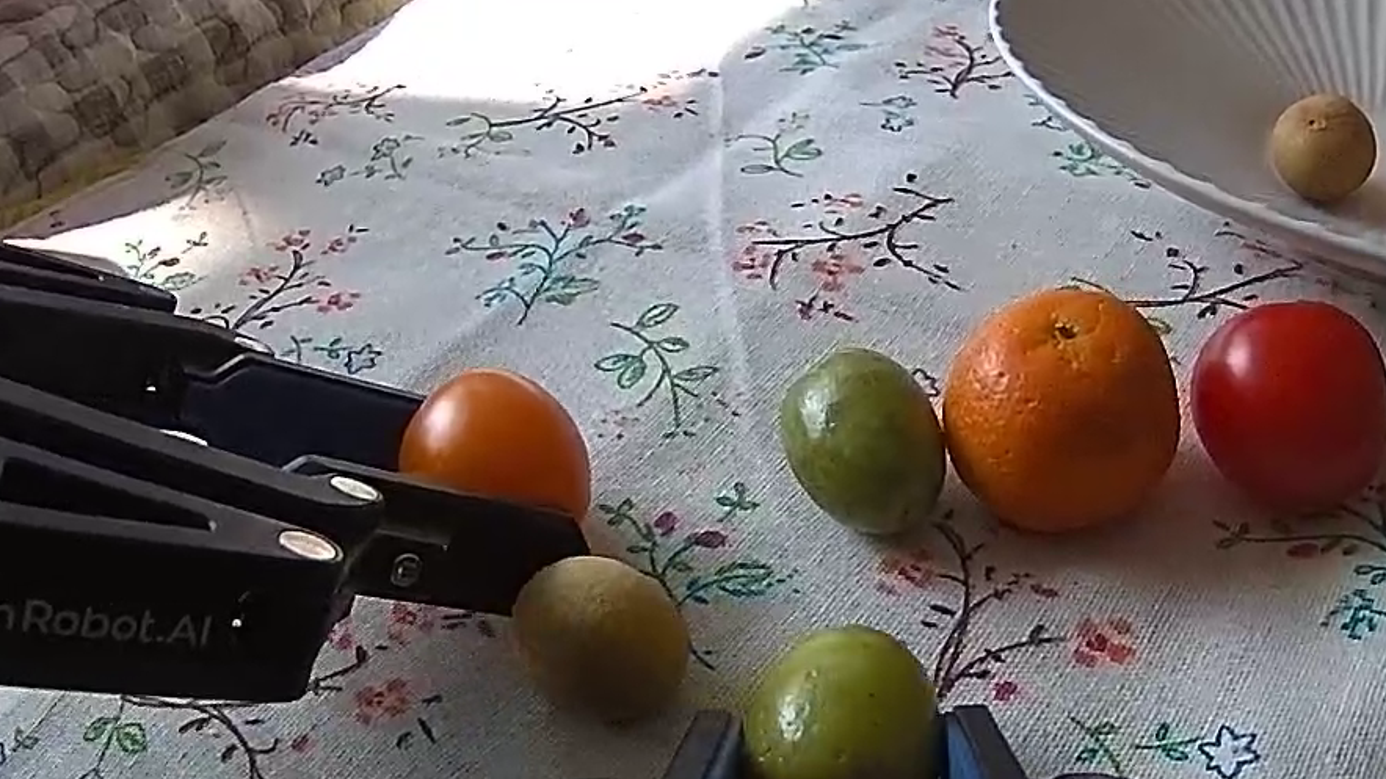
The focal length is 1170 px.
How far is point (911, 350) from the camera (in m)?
0.241
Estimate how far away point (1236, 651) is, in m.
0.179
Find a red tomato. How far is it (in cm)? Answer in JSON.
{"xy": [1289, 405], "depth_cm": 18.7}
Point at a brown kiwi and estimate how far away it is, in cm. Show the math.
Pixel: (599, 637)
Edge pixels: (564, 559), (644, 718)
Size in the image = √((644 − 564)² + (718 − 559)²) = 178 px
Physical size ≈ 2.7 cm
Depth = focal length × physical size ÷ size in the image = 1170 × 2.7 ÷ 178 = 17.7 cm
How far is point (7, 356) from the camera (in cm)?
15.0
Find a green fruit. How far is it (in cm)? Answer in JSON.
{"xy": [842, 715], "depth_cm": 13.2}
